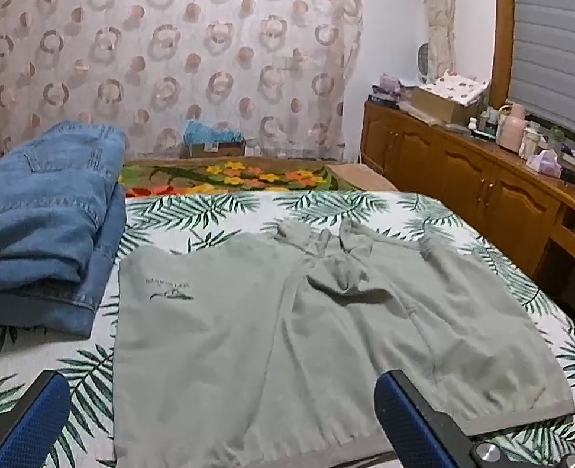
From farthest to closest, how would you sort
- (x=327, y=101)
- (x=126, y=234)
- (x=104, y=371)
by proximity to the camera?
(x=327, y=101), (x=126, y=234), (x=104, y=371)

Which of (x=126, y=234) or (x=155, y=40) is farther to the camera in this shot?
(x=155, y=40)

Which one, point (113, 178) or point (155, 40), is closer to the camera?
point (113, 178)

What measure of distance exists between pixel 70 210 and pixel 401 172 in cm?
199.5

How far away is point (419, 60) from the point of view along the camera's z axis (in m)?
2.238

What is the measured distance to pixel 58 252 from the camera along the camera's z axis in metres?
0.232

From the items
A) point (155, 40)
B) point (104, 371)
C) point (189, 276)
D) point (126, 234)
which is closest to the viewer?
point (104, 371)

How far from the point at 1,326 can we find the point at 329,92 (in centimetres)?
223.1

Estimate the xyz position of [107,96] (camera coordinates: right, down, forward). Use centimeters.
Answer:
(-97.7, -81.1, 179.6)

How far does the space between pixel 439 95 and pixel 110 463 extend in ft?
6.815

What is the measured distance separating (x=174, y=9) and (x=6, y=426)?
85.30 inches

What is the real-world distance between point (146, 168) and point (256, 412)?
4.253 feet

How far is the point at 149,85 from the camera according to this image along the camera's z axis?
6.102ft

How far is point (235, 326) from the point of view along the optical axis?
0.280 metres

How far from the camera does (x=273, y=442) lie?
189 mm

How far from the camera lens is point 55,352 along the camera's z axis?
8.75 inches

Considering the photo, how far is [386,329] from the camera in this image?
0.289 meters

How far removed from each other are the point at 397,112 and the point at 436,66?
44.9 centimetres

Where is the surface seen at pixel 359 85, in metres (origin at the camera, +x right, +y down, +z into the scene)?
(0.502, -0.970, 2.247)

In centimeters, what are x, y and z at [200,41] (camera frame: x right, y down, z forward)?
(-44.0, -110.4, 184.2)

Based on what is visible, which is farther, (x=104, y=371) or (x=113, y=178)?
(x=113, y=178)

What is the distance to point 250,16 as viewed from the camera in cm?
185.5

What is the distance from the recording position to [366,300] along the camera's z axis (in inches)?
12.66
